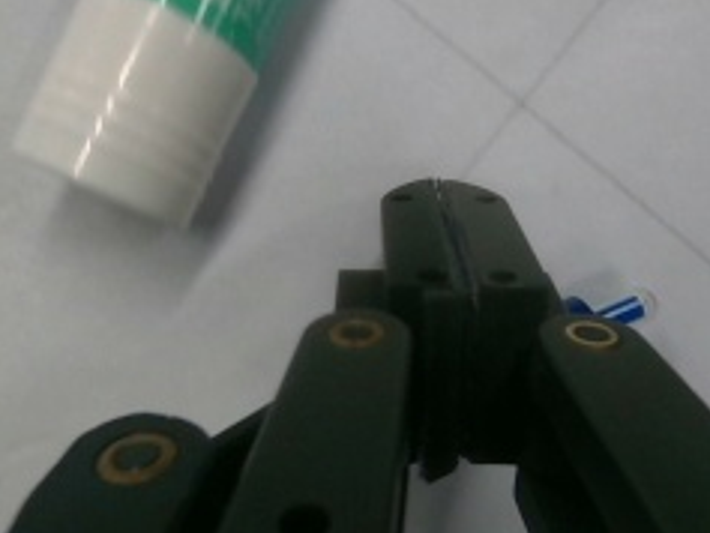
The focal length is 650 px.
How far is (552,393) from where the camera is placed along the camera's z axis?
0.070m

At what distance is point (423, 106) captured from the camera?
11.1cm

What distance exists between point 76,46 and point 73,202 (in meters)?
0.031

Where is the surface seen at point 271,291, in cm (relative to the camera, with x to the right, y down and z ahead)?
(-1.4, 0.4, 10.8)

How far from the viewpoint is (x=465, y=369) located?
3.09 inches

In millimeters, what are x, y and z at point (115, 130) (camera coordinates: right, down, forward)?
(-31, -17, 86)

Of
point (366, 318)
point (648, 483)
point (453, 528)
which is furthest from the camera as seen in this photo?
point (453, 528)

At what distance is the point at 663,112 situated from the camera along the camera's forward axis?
0.367ft

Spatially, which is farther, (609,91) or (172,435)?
(609,91)

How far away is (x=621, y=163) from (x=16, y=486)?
11.4 centimetres

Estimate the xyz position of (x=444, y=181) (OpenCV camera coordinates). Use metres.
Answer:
(0.015, -0.014, 0.110)

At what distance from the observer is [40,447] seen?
0.106 metres

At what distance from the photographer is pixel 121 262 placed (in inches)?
4.27

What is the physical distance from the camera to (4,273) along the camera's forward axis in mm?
108

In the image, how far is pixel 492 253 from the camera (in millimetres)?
83

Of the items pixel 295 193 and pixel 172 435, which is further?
pixel 295 193

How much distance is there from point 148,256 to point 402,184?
4.4cm

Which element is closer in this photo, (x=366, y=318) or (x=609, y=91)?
(x=366, y=318)

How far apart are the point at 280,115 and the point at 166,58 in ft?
0.086

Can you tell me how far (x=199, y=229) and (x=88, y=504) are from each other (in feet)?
0.196

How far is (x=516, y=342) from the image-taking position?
0.078 meters

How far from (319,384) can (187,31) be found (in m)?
0.051

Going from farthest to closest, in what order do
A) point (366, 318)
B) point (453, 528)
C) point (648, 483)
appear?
1. point (453, 528)
2. point (366, 318)
3. point (648, 483)
